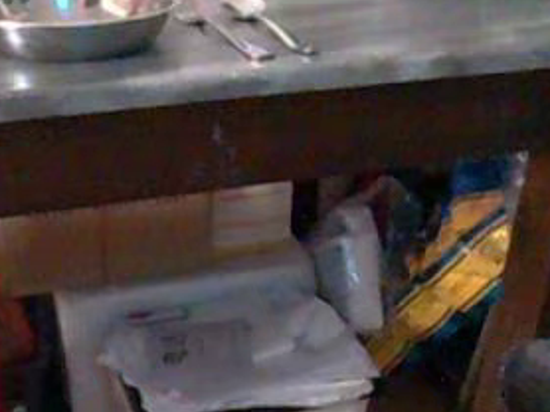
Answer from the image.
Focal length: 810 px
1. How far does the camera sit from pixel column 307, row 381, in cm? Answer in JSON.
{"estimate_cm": 99.4}
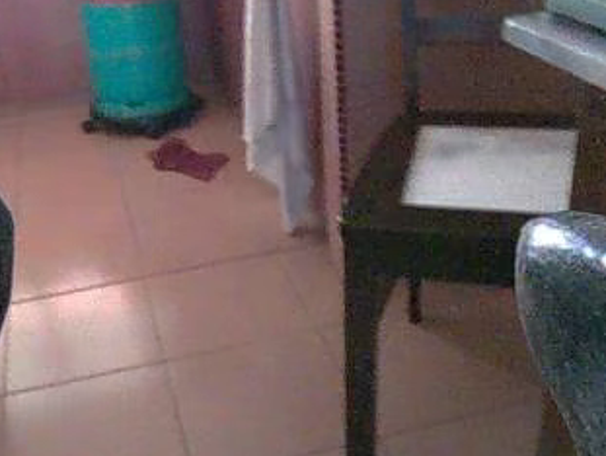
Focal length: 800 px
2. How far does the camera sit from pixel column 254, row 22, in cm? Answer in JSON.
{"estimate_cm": 139.0}
